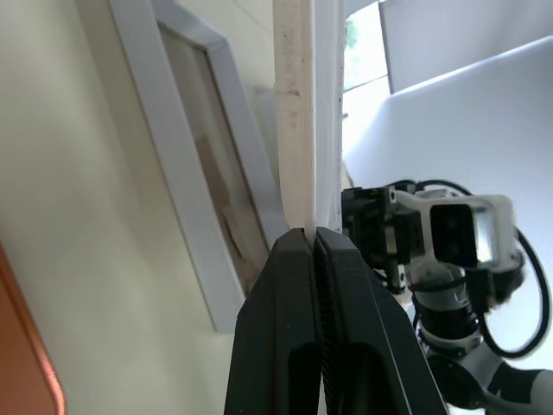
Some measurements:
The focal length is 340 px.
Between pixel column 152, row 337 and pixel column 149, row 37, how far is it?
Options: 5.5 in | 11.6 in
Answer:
5.5 in
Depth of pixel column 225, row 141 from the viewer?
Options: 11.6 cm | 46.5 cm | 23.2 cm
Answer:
23.2 cm
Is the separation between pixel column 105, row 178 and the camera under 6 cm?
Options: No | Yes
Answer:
No
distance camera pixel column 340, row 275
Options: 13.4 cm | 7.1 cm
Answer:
7.1 cm
